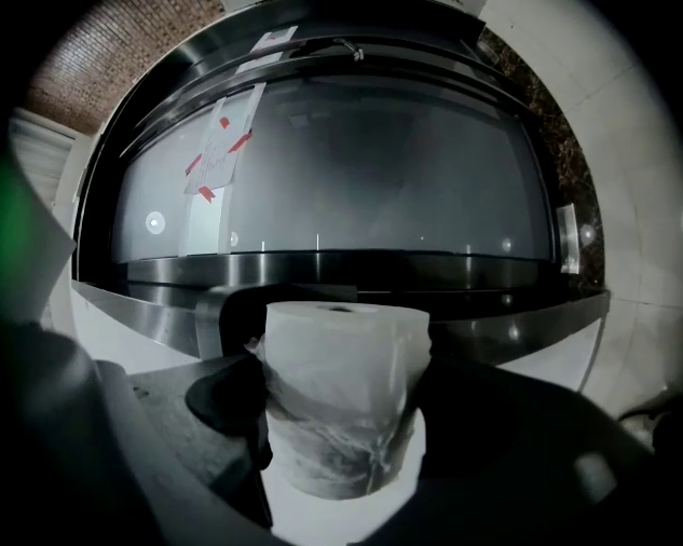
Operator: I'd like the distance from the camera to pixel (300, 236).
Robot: Somewhere near 0.393 metres.
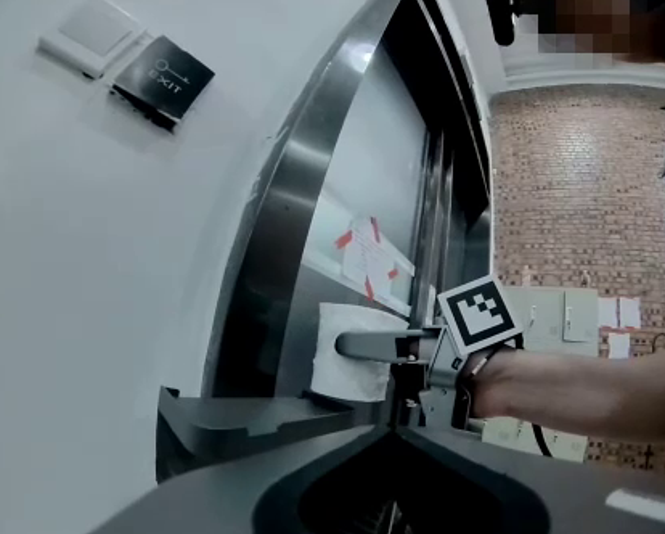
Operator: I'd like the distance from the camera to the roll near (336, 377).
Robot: Somewhere near 0.246 metres.
